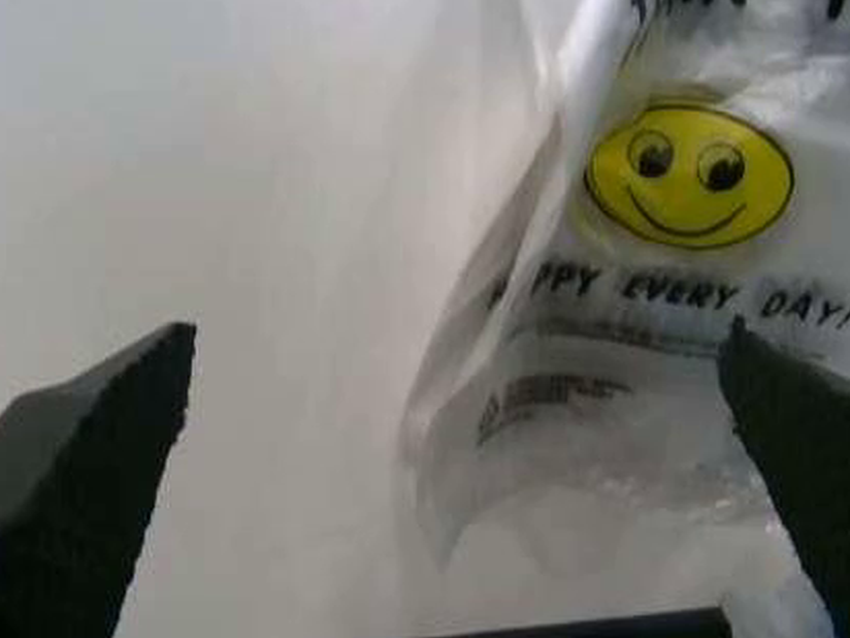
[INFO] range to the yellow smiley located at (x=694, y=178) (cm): 36.7
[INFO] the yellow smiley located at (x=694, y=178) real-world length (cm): 9.9
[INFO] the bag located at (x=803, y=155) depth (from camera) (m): 0.357
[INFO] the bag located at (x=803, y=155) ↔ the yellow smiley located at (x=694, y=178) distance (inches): 2.2
